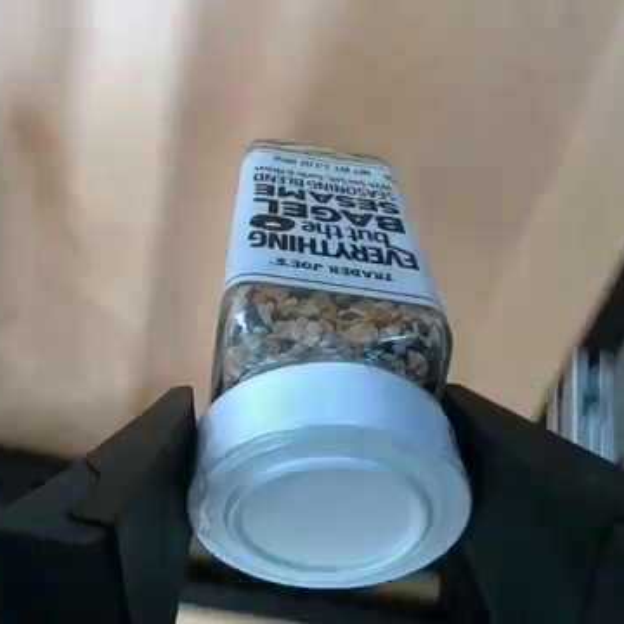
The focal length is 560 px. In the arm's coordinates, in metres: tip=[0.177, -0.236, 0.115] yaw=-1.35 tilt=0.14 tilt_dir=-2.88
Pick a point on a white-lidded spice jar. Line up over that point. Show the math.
White-lidded spice jar: pixel (326, 297)
Spot straight below the gripper: (309, 415)
Error right in the picture ≈ 0.002 m
Error up in the picture ≈ 0.027 m
Picture right, in the arm's axes = (cos(yaw), sin(yaw)) = (cos(-1.35), sin(-1.35)) = (0.219, -0.976)
Picture up, in the arm's axes = (-sin(yaw), cos(yaw)) = (0.976, 0.219)
Move = error right × picture right + error up × picture up = 0.002 × (0.219, -0.976) + 0.027 × (0.976, 0.219) = (0.027, 0.004) m
Target = tip + move = (0.177, -0.236) + (0.027, 0.004) = (0.204, -0.232) m
Distance to move = √(0.027² + 0.004²) = 0.027 m
Lined up already (within 0.02 m)? 0.027 ≥ 0.02, so no
